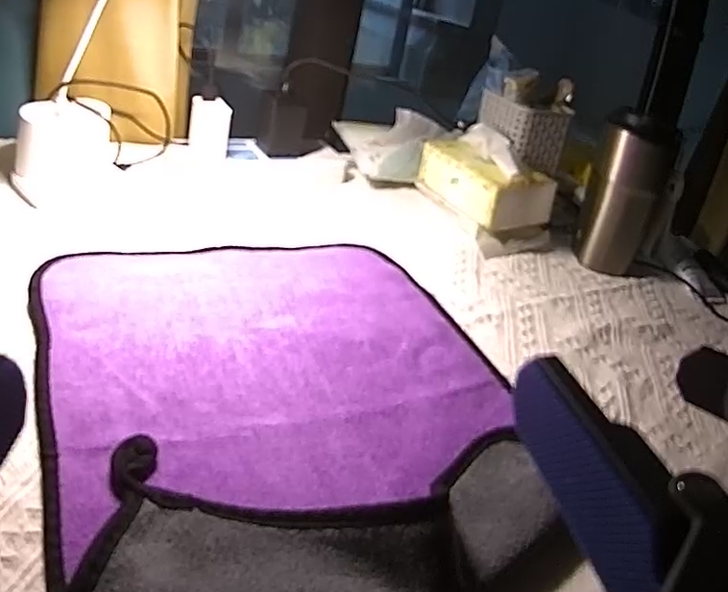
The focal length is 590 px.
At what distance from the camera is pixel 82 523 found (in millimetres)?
239

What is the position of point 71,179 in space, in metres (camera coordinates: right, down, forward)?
(-0.271, -0.104, 0.492)

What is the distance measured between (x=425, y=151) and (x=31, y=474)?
0.515m

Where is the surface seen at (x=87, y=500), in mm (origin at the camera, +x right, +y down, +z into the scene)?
(-127, 104, 251)

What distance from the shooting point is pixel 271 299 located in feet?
1.435

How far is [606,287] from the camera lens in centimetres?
57.7

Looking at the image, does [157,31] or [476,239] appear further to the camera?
[476,239]

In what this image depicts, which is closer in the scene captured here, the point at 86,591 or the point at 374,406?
the point at 86,591

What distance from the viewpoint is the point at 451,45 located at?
7.944 ft

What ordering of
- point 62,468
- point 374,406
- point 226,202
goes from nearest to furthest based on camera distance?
1. point 62,468
2. point 374,406
3. point 226,202

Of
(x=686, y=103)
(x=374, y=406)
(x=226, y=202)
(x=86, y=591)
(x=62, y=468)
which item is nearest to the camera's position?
(x=86, y=591)

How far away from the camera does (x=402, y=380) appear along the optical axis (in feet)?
1.294

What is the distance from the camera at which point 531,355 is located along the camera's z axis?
458mm

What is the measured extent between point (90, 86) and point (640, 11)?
1893 mm

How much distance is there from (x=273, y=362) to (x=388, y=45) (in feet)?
8.112

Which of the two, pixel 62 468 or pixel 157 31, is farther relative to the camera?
pixel 157 31

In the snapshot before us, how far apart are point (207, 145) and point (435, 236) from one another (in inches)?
9.83

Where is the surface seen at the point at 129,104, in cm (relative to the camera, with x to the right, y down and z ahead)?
(-24.1, -19.5, 55.0)

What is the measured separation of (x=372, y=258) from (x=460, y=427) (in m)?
0.206

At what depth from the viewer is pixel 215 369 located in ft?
1.174

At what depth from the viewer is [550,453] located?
109 mm

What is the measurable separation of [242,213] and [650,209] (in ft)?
1.370

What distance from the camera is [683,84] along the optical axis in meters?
1.147
